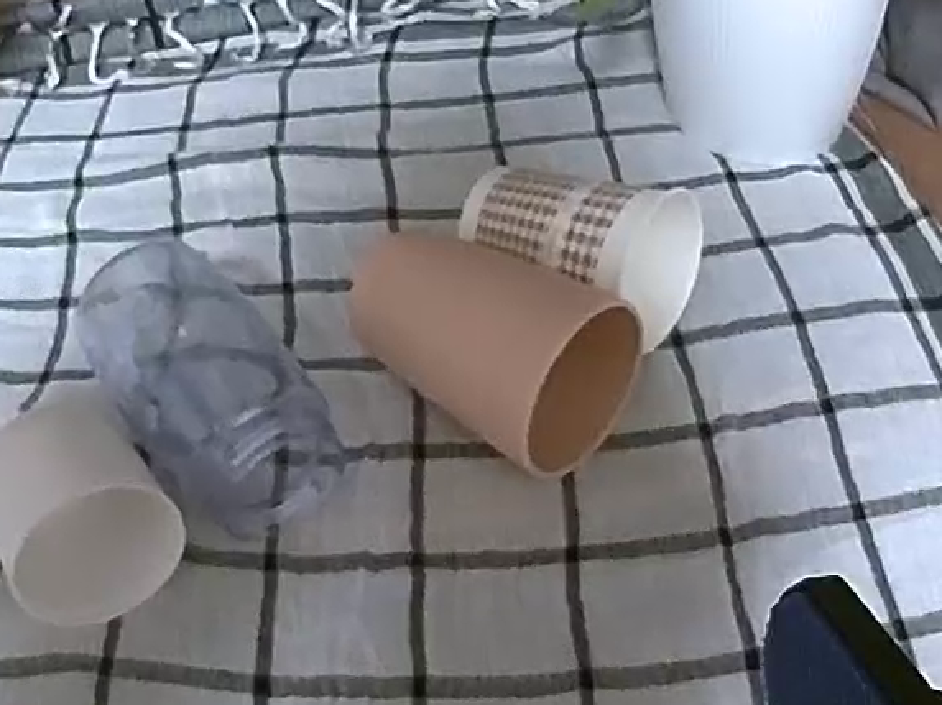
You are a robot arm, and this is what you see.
**Question:** Wiping the photo from its right edge toward its left edge, which gets reached sooner, the tan cup @ (507, 344) or the white cup @ (87, 536)?
**Answer:** the tan cup

**Question:** If you had to point to where the patterned paper cup @ (627, 240) is, would you point right or left of centre?
**Answer:** right

**Question:** Listing the white cup @ (87, 536) and the tan cup @ (507, 344) by position from left to right, someone accidentally reversed the order. Which ended up last, the white cup @ (87, 536) or the tan cup @ (507, 344)?
**Answer:** the white cup

